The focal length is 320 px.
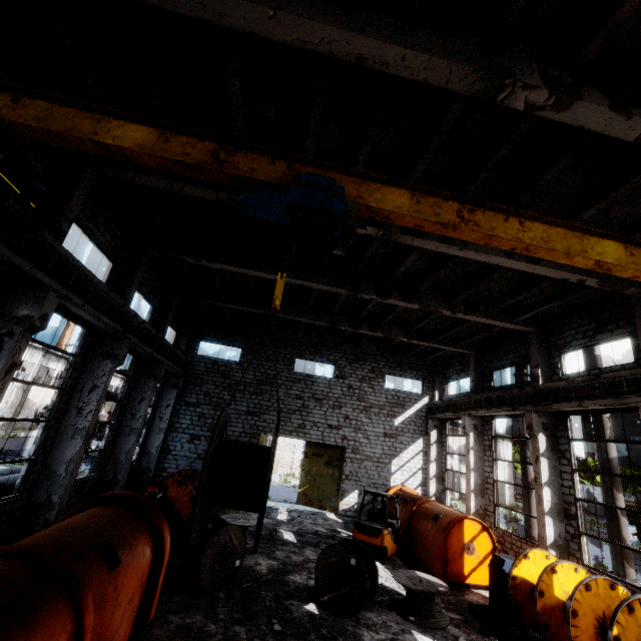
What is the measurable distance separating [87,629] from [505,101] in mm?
10172

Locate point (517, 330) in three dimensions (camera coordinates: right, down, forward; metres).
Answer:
(9.83, 0.48, 16.02)

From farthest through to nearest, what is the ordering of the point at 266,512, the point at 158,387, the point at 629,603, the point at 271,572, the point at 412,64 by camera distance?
the point at 158,387, the point at 266,512, the point at 271,572, the point at 629,603, the point at 412,64

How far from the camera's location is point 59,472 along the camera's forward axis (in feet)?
32.6

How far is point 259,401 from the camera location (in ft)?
67.1

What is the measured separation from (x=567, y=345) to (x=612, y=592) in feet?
28.6

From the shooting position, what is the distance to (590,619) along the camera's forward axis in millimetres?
7031

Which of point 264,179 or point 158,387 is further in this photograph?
point 158,387

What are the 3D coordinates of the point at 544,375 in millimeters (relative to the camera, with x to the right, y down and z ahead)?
(9647, 2352, 13812)

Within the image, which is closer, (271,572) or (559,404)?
(271,572)

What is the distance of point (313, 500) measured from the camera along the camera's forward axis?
20.2 m

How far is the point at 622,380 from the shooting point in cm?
1002

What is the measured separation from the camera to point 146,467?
59.0 feet

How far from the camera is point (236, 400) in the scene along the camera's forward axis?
66.4 ft

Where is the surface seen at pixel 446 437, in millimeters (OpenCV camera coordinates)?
(8169, 7583, 20828)

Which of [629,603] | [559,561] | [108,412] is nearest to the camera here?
[629,603]

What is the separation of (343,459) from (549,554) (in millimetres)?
12685

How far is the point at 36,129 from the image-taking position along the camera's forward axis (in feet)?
16.7

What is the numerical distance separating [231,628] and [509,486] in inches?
1675

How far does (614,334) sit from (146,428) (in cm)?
2217

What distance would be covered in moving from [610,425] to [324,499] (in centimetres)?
1513

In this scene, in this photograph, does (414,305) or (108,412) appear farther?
(108,412)

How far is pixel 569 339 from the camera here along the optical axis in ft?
43.5
